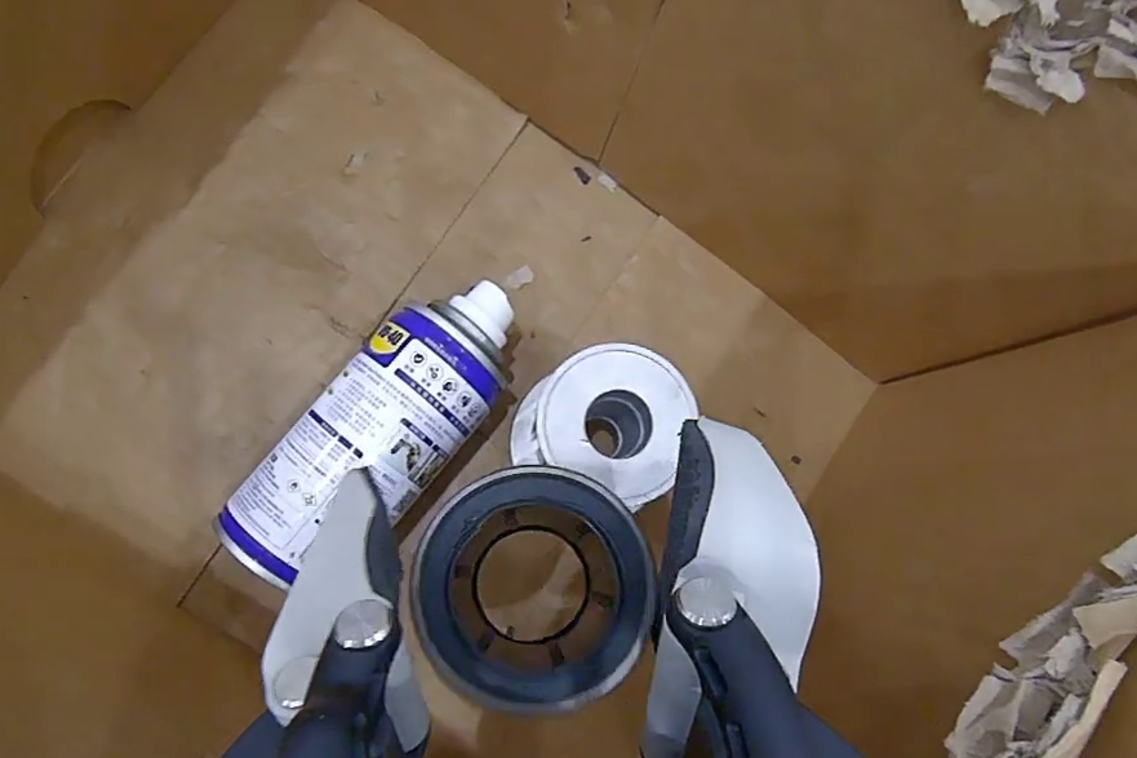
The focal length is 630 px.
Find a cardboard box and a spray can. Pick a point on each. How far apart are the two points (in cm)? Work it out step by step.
Cardboard box: pixel (960, 184), depth ≈ 15.0 cm
Spray can: pixel (368, 424), depth ≈ 17.7 cm
Difference in the image plane ≈ 16.7 cm
Depth difference = 17.7 − 15.0 = 2.7 cm
Straight-line distance = √(difference in the image plane² + depth difference²) = √(16.7² + 2.7²) = 16.9 cm
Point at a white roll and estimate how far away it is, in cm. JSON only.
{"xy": [576, 402], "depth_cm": 16.8}
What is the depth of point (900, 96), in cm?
13.9
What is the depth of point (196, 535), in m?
0.216
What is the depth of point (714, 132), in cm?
18.6
